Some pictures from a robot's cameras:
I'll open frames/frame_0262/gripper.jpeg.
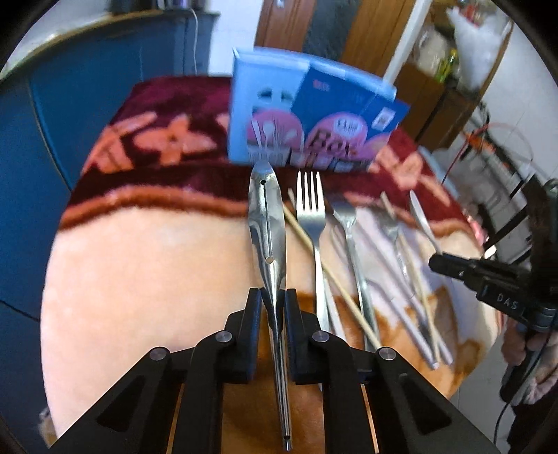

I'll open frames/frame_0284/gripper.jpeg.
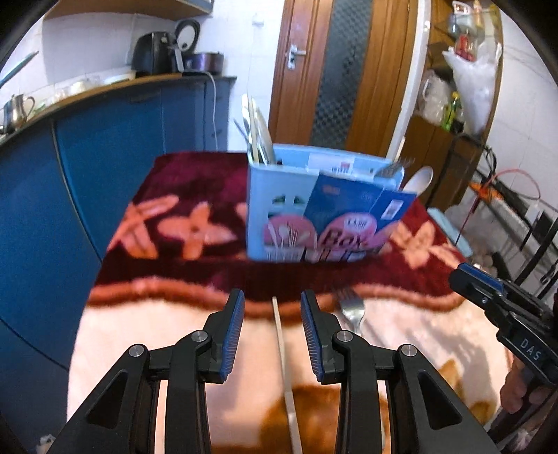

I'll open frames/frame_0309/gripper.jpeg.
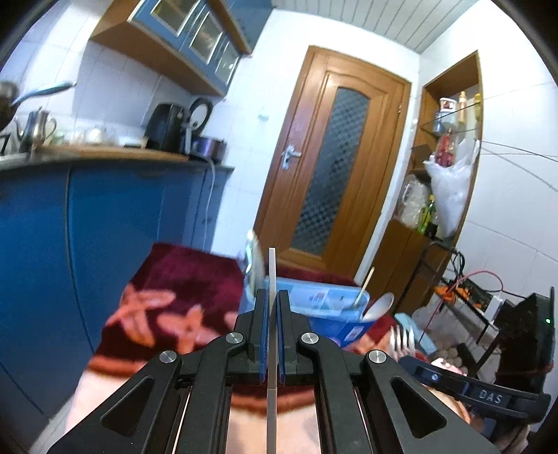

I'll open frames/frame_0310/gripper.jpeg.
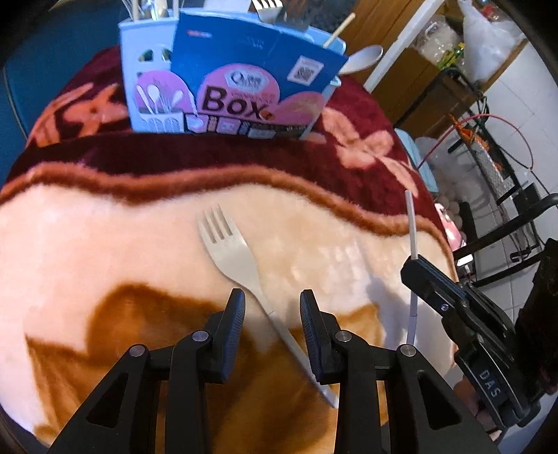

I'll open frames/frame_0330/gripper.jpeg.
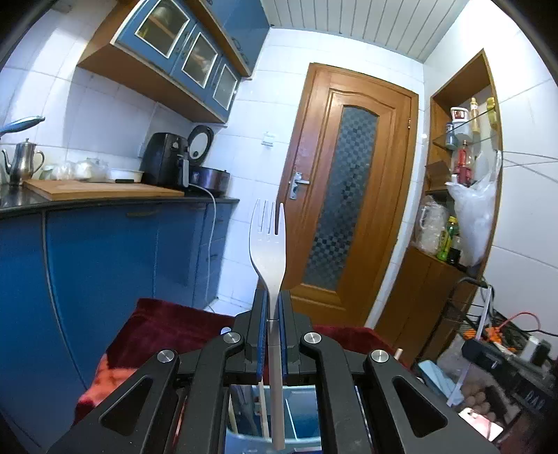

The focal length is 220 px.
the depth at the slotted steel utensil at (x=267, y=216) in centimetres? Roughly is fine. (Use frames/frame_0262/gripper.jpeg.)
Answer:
About 14 cm.
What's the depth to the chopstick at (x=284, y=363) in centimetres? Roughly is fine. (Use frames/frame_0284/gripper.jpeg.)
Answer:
About 15 cm.
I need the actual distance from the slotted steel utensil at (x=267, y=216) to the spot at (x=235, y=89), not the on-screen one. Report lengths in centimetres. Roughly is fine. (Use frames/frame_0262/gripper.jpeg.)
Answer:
About 11 cm.
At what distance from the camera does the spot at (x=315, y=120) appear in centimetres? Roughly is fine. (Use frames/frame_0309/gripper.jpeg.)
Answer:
About 132 cm.
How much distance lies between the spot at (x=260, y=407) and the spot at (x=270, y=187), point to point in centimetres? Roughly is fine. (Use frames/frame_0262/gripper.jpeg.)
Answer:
About 15 cm.
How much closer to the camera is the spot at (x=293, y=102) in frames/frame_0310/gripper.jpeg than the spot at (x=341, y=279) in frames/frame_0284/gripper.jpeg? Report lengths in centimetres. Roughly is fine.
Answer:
8 cm.
